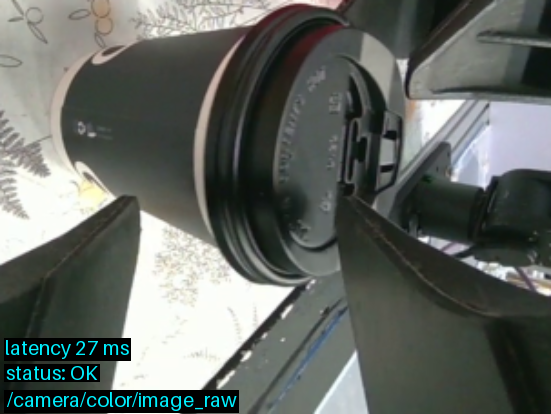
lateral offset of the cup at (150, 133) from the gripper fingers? left by 0.027 meters
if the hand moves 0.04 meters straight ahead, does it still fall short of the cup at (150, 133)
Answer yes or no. no
